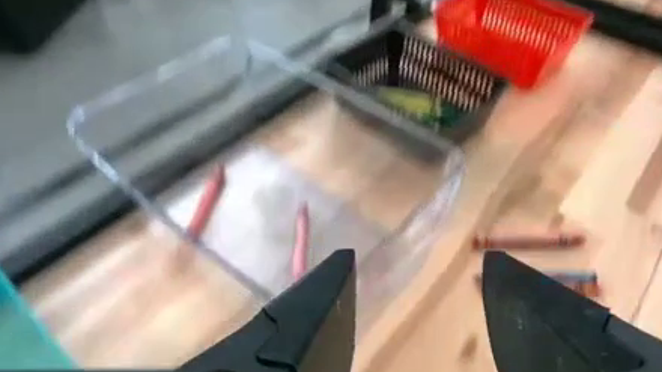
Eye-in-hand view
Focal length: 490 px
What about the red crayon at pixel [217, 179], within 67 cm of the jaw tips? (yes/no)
yes
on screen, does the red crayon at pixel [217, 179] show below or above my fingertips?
above
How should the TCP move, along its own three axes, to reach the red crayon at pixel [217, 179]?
14.9 cm to the left, 8.2 cm down, 29.9 cm forward
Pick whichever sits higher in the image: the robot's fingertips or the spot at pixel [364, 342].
the robot's fingertips
